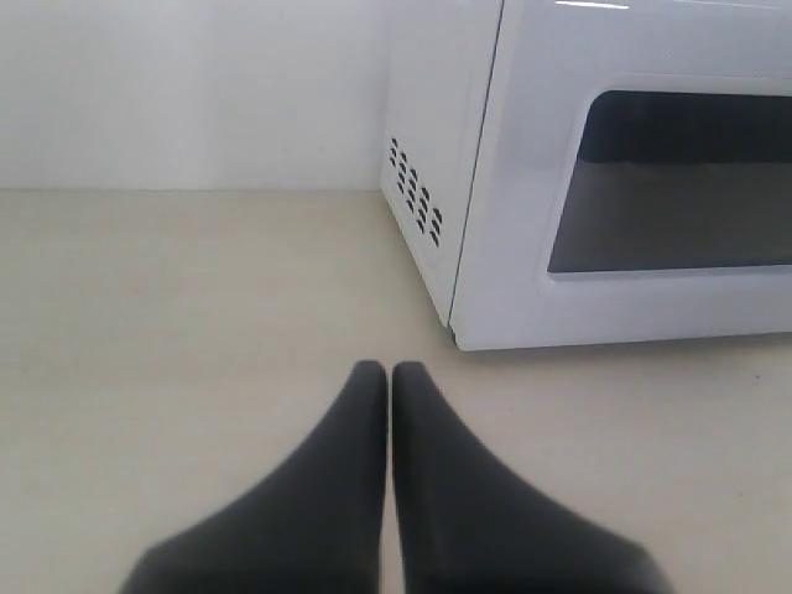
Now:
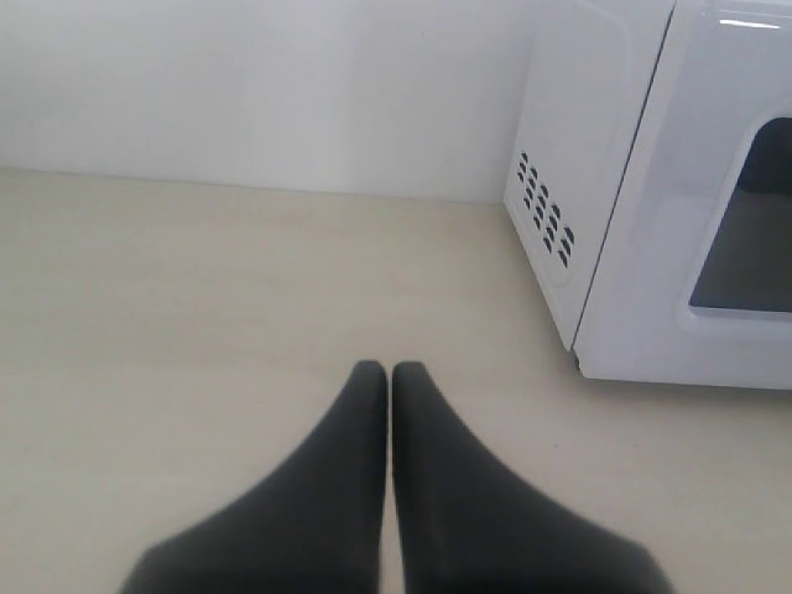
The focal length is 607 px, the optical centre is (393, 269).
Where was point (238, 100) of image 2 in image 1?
[87, 96]
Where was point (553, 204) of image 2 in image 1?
[422, 187]
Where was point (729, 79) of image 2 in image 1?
[560, 56]
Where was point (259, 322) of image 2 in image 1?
[125, 330]
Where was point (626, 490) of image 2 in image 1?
[502, 453]
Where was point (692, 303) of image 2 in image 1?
[550, 270]
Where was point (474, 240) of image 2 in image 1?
[353, 228]
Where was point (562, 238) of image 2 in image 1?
[432, 218]
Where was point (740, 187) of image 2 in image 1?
[581, 158]
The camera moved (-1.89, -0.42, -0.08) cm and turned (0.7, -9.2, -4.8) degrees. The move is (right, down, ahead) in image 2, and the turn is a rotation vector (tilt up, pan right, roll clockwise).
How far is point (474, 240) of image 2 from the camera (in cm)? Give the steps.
Match in image 1: (353, 228)
Lens distortion: small
Without the rotation = (353, 228) rotated by (-0.7, 9.2, 4.8) degrees = (454, 236)
Parallax in x = 454 - 474 = -20 px
Pixels from centre = 454 - 393 = 61 px
Depth = (focal length * move right - pixels from centre * move ahead) / parallax = (607 * (-1.89) - 61 * (-0.08)) / (-20) = (-1147.23 - (-4.88)) / (-20) = -1142.35 / (-20) = 57.1 cm
